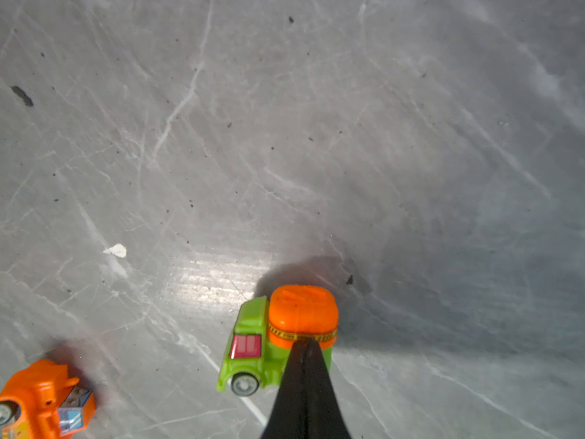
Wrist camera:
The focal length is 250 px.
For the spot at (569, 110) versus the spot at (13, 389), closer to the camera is the spot at (569, 110).
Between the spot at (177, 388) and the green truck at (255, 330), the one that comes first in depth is the green truck at (255, 330).
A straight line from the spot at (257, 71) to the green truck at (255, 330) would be 108 mm long.
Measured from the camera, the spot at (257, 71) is 114 mm away.
